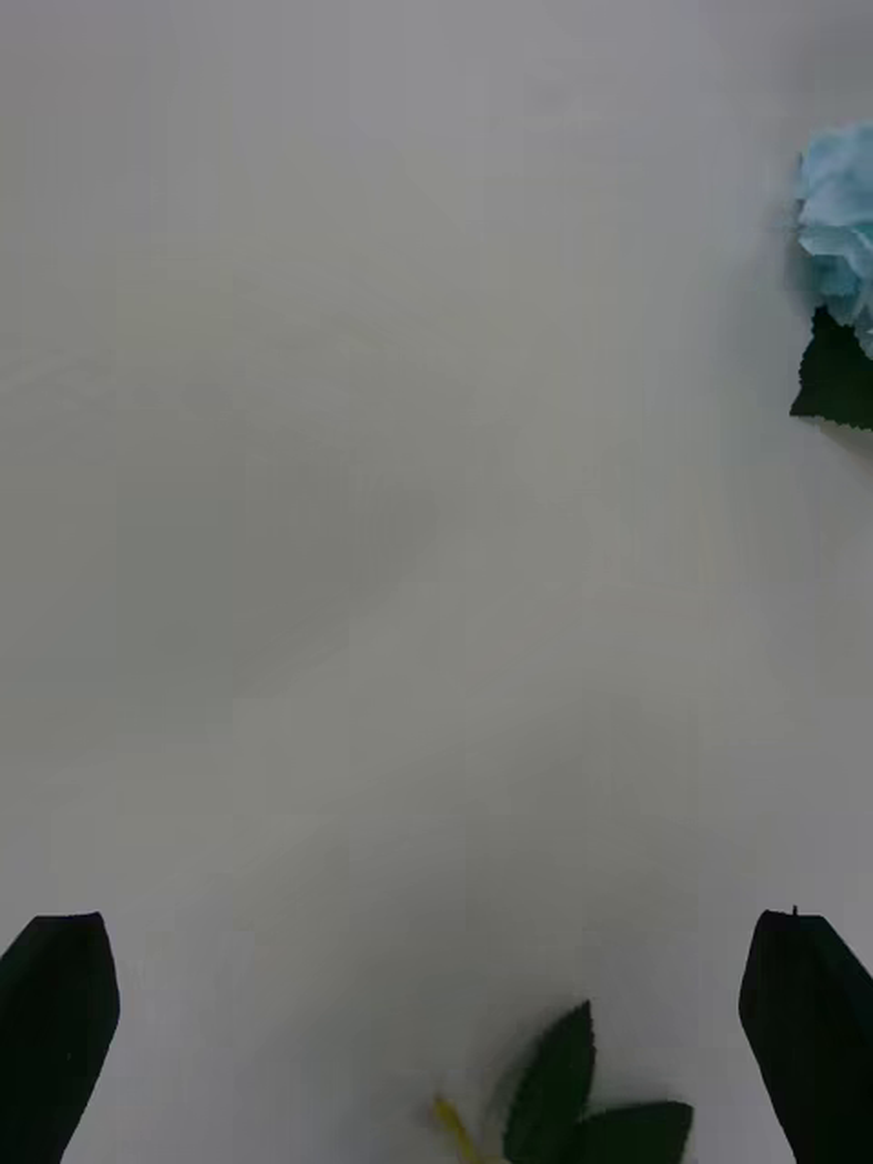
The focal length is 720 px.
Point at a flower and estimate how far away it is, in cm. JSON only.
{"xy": [835, 188], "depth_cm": 25.4}
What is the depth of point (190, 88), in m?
0.20
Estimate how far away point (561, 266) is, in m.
0.24
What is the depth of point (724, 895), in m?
0.24
